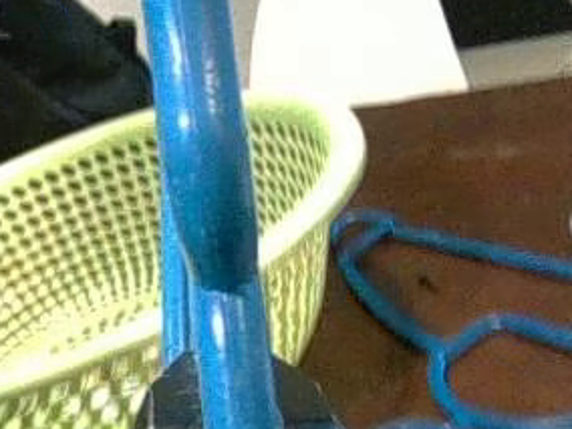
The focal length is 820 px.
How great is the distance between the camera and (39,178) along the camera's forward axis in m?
0.46

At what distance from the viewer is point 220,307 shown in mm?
62

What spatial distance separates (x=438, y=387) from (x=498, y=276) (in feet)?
0.26

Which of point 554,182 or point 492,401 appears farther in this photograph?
point 554,182

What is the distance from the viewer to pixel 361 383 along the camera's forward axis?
330 mm

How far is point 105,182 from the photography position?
1.550ft

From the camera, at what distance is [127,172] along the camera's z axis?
474 millimetres

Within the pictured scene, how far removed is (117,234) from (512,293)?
0.737ft

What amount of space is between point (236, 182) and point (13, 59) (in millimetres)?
611

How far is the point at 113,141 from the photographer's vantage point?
469 mm

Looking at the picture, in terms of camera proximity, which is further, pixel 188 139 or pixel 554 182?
pixel 554 182

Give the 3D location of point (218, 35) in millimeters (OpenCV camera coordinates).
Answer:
(-5, -13, 62)

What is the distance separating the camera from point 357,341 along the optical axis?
35.8 centimetres

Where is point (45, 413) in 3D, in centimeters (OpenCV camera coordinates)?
(-7.7, 6.3, 25.2)

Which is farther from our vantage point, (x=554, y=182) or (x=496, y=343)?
(x=554, y=182)

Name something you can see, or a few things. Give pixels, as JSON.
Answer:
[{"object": "blue hanger", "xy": [200, 188]}]

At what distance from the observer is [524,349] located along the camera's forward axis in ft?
1.05

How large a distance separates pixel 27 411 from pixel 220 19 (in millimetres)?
218
